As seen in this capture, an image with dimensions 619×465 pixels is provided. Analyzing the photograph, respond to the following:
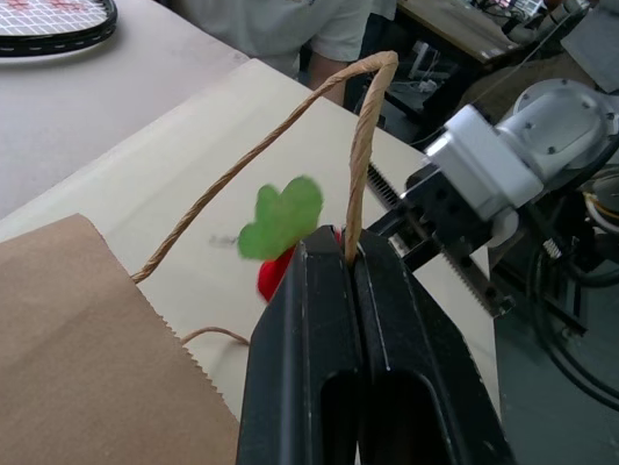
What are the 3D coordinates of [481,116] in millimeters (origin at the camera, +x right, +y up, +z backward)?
(88, 59, -234)

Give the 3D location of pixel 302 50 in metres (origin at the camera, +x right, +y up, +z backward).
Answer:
(-0.016, 0.394, -0.985)

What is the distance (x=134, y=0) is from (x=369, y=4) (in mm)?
477

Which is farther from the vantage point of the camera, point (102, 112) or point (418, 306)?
point (102, 112)

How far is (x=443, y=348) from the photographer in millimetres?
65

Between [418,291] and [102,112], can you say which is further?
[102,112]

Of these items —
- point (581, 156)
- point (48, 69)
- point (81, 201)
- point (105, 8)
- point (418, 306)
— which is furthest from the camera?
point (105, 8)

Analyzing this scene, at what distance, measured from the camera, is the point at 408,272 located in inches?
3.04

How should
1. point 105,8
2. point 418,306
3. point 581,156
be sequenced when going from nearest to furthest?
point 418,306 < point 581,156 < point 105,8

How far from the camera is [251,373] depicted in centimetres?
6.4

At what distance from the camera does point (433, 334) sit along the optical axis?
6.7 centimetres

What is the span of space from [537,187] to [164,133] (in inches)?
13.09

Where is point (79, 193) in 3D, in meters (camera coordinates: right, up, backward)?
(-0.170, 0.029, -0.335)

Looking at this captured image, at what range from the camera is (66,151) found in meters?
0.36

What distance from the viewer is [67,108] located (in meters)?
0.40

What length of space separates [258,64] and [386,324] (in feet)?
2.12

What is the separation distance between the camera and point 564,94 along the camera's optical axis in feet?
0.84

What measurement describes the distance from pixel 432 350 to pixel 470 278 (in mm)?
207

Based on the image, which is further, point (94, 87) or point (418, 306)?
point (94, 87)

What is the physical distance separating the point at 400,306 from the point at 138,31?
604 mm

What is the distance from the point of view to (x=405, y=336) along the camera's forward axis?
0.214 ft

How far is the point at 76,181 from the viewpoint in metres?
0.34

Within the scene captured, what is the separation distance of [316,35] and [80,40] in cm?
56.2
